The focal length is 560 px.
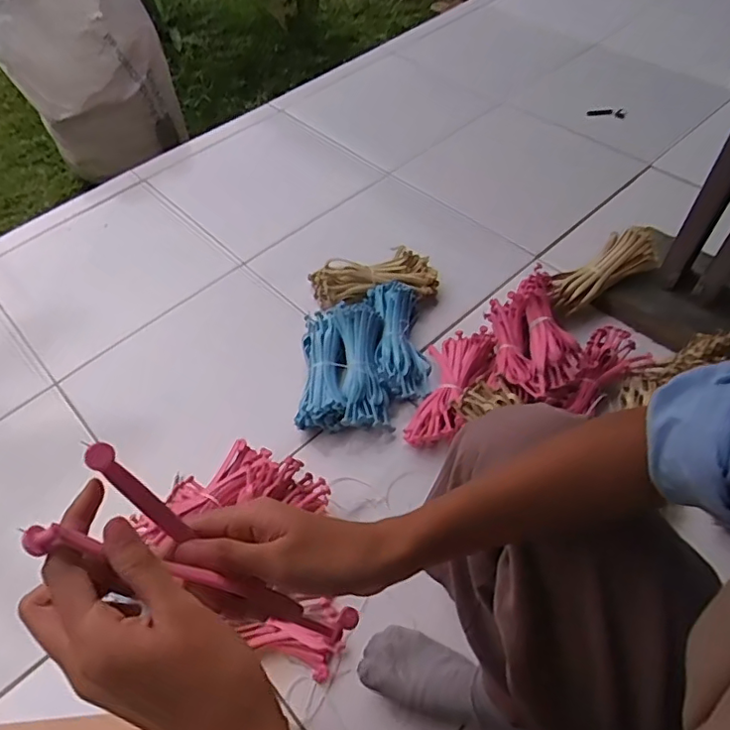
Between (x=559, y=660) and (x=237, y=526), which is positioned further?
(x=559, y=660)

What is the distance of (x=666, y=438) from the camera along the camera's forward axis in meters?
0.330

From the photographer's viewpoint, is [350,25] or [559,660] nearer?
[559,660]

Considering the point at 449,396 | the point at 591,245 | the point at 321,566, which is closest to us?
the point at 321,566

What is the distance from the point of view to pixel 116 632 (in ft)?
0.746

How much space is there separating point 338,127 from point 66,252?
2.670ft

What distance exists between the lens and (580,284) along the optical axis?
2.941 feet

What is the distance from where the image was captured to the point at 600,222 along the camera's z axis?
1252mm

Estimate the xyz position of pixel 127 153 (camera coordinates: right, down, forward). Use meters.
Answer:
(-0.628, -0.559, 1.483)

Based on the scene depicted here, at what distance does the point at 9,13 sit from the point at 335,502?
4.294ft

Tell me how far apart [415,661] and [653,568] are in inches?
13.17

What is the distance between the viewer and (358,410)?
813mm

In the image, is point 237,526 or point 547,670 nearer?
point 237,526

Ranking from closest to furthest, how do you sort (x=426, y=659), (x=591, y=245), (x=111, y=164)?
(x=426, y=659), (x=591, y=245), (x=111, y=164)

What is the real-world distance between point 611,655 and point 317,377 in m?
0.544

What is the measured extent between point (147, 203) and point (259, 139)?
0.417m

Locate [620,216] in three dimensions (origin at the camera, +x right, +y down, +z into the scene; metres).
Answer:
(0.559, -0.325, 1.229)

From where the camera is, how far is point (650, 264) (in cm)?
88.2

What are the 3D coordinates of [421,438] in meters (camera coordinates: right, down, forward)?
(0.079, 0.104, 0.789)

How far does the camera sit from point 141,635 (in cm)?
22.9

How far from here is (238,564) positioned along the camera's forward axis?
28.9cm

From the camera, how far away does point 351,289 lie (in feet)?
3.139

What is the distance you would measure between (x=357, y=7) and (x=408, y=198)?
5.153 feet
